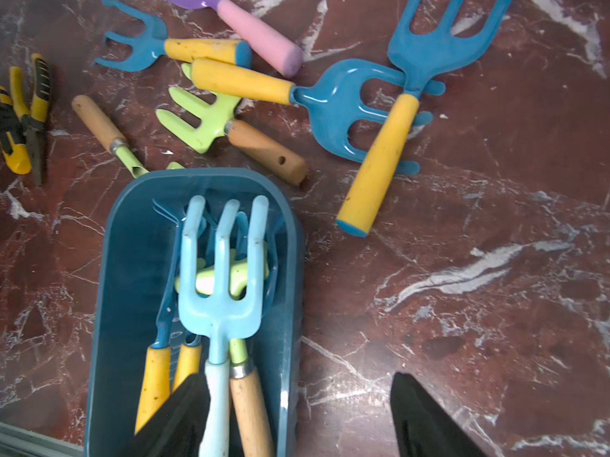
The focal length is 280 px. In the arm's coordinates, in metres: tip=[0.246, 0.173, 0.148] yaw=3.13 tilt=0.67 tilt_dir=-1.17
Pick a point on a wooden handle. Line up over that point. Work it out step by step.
Wooden handle: at (262, 149)
Where the gripper would land: (349, 322)
Error right in the image ≈ -0.068 m
Error up in the image ≈ 0.133 m
Image right, in the arm's axes = (cos(yaw), sin(yaw)) = (cos(3.13), sin(3.13)) = (-1.000, 0.012)
Image up, in the arm's axes = (-sin(yaw), cos(yaw)) = (-0.012, -1.000)
Move = error right × image right + error up × image up = -0.068 × (-1.000, 0.012) + 0.133 × (-0.012, -1.000) = (0.066, -0.134) m
Goal = tip + move = (0.246, 0.173) + (0.066, -0.134) = (0.312, 0.039) m
Length of the move = √(0.066² + (-0.134)²) = 0.149 m
Already lined up (within 0.02 m)? 0.149 ≥ 0.02, so no
